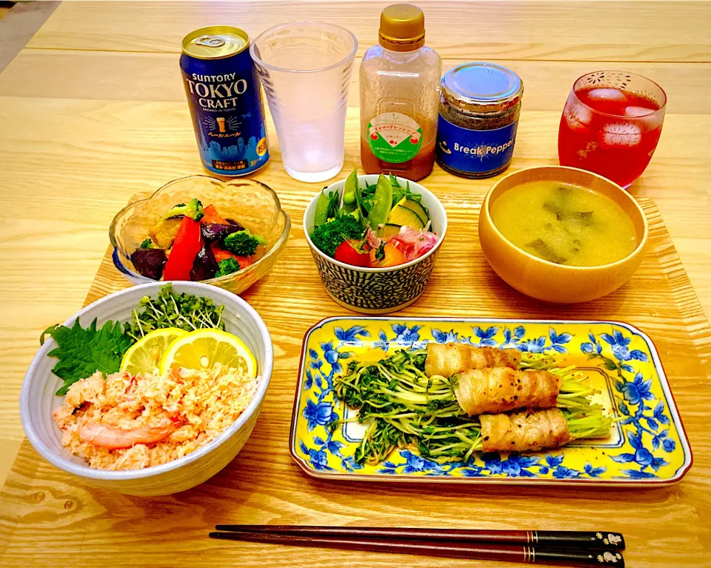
Physically, the glass bowl of vegetables seen at [201, 233] is about 5.0 inches in length.
The estimated width of the wooden soup bowl seen at [547, 271] is 4.3 inches.
Between the glass bowl of vegetables seen at [201, 233] and the chopstick seen at [446, 533], the one closer to the camera is the chopstick.
Straight-line distance, the shredded crab meat seen at [150, 415] to the wooden soup bowl seen at [547, 271]: 10.3 inches.
The estimate for the length of the chopstick seen at [446, 533] is 8.9 inches.
The distance from the rectangular yellow plate seen at [569, 344] to the glass bowl of vegetables seen at [201, 233] is 10.3 inches.
Of the shredded crab meat seen at [150, 415] and the wooden soup bowl seen at [547, 271], the one sitting further away is the wooden soup bowl.
